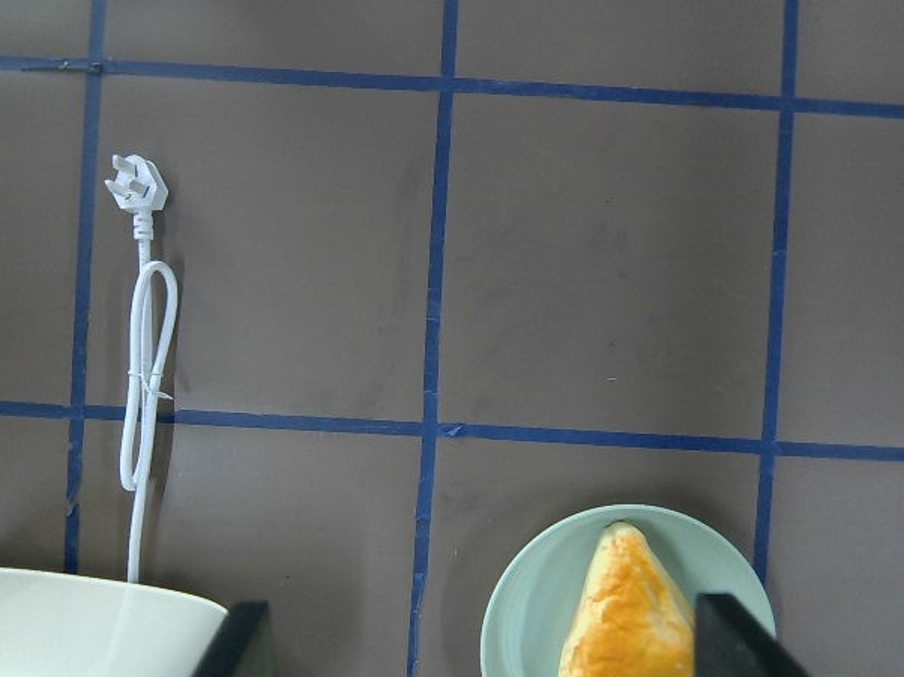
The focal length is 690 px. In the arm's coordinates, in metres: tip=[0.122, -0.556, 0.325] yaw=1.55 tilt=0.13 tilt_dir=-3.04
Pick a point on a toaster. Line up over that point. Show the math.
Toaster: at (77, 646)
Where the gripper would land: (454, 459)
Error right in the image ≈ -0.234 m
Error up in the image ≈ -0.103 m
Image right, in the arm's axes = (cos(yaw), sin(yaw)) = (cos(1.55), sin(1.55)) = (0.021, 1.000)
Image up, in the arm's axes = (-sin(yaw), cos(yaw)) = (-1.000, 0.021)
Move = error right × image right + error up × image up = -0.234 × (0.021, 1.000) + (-0.103) × (-1.000, 0.021) = (0.098, -0.236) m
Goal = tip + move = (0.122, -0.556) + (0.098, -0.236) = (0.220, -0.792) m
Distance to move = √(0.098² + (-0.236)²) = 0.256 m
Already lined up (within 0.02 m)? 0.256 ≥ 0.02, so no
